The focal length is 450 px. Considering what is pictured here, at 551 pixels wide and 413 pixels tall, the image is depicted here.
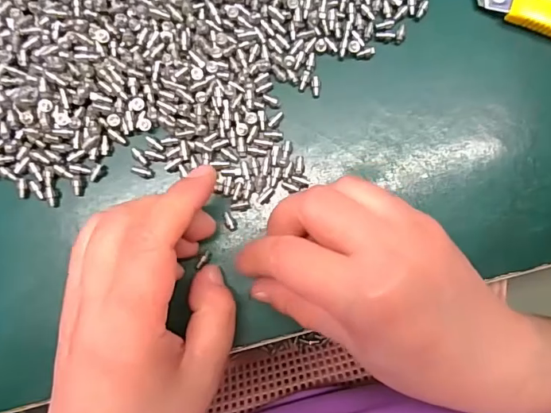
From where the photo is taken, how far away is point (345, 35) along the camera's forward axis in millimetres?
237

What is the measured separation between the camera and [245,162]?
234 millimetres

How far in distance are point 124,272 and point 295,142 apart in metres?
0.11

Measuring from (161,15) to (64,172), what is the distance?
0.09 metres

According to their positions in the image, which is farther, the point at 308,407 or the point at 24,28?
the point at 308,407

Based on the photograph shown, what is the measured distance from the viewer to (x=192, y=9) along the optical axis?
0.24 m

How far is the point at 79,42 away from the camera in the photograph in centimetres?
23.4

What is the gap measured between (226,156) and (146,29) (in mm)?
74

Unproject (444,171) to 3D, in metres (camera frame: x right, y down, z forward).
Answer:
(0.091, -0.019, 0.234)

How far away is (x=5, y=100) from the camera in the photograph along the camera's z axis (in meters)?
0.24

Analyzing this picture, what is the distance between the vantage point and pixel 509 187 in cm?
23.1

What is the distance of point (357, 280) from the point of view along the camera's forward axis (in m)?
0.17

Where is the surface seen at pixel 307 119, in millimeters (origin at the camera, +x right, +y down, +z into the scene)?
(18, -46, 240)

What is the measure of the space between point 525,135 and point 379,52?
3.59 inches

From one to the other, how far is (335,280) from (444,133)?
0.374 ft

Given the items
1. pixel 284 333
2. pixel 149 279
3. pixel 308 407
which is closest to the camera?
pixel 149 279

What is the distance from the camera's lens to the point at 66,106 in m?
0.23

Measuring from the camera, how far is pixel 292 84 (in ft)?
0.79

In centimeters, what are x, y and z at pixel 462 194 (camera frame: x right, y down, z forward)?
(10.0, -0.7, 23.3)

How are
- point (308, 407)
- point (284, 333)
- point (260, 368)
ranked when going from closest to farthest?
point (284, 333) < point (308, 407) < point (260, 368)

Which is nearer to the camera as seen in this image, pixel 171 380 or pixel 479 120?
pixel 171 380

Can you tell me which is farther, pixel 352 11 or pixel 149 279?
pixel 352 11

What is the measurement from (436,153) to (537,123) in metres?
0.06
